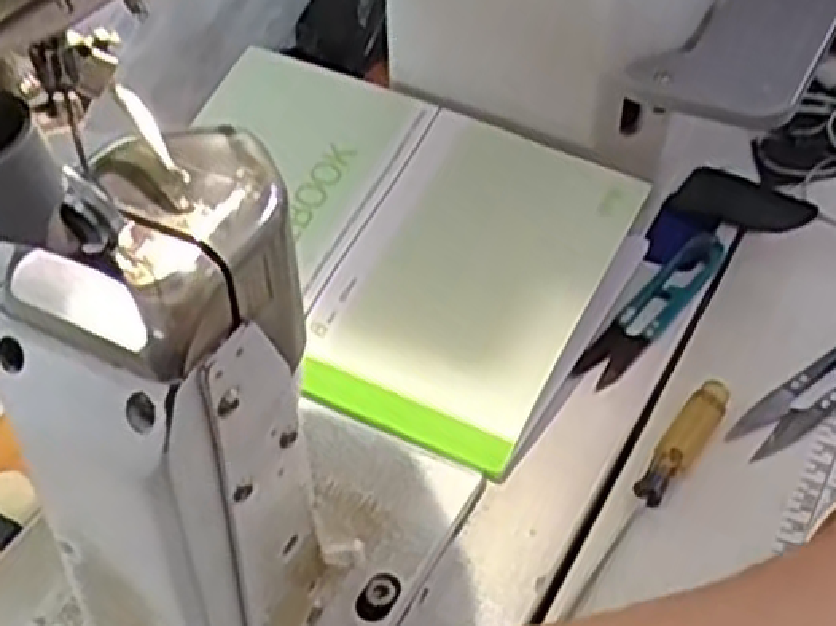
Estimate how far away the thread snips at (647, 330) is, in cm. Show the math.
Edge pixels: (714, 233), (576, 377)
True size ≈ 8.6 cm
Size in the image = √((714 - 576)² + (377 - 233)²) = 199 px
Focal length ≈ 1130 px
Distance from the camera = focal length · true size / size in the image = 1130 · 8.6 / 199 = 48.8 cm
